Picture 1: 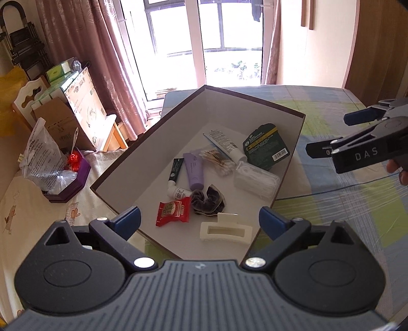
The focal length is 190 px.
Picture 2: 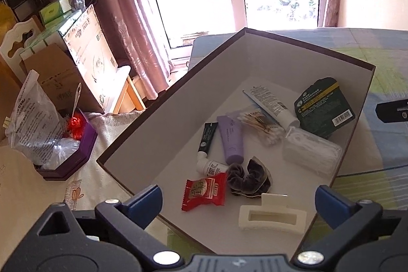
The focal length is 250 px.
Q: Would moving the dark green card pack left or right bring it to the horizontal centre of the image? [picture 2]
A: Left.
